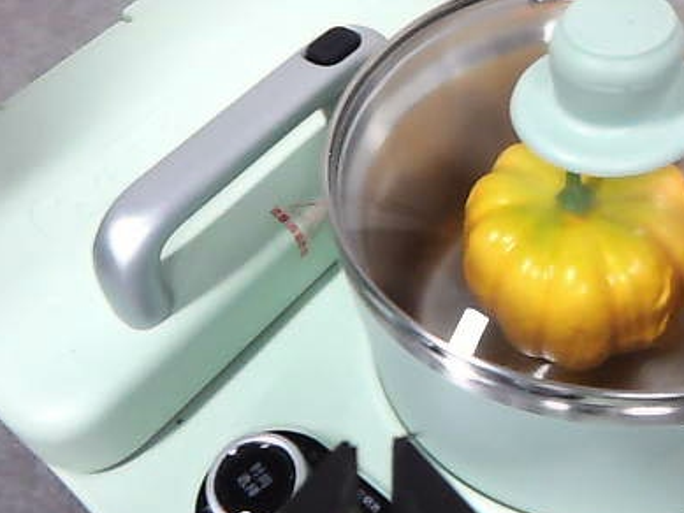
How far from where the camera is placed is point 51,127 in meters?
0.352

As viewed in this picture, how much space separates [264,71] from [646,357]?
19.8 centimetres

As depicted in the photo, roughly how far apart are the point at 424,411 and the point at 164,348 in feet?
0.314

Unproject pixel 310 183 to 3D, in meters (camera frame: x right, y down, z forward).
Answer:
(-0.012, -0.028, 0.304)

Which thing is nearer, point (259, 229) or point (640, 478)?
point (640, 478)

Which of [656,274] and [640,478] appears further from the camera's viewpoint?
[656,274]

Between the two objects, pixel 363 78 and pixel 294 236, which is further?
pixel 294 236

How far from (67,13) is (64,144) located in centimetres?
25.5

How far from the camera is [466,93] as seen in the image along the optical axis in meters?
0.276

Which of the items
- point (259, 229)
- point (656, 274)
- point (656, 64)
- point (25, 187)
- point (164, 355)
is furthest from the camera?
point (25, 187)

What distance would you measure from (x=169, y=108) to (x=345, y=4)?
0.308 ft

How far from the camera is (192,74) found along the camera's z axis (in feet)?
1.174

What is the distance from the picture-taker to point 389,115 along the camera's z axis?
262 mm

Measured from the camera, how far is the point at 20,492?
34.5 cm

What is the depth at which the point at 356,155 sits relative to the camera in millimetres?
250

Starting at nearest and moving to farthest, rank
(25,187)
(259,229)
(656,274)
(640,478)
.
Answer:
(640,478)
(656,274)
(259,229)
(25,187)

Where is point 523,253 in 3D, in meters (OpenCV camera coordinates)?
(0.058, -0.001, 0.253)

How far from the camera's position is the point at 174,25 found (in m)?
0.384

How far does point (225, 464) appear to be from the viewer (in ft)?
0.837

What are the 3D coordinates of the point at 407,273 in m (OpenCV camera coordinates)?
(0.022, 0.006, 0.267)

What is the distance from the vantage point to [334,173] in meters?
0.235

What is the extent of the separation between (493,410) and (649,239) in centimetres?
8.8

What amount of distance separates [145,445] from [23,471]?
0.098 metres
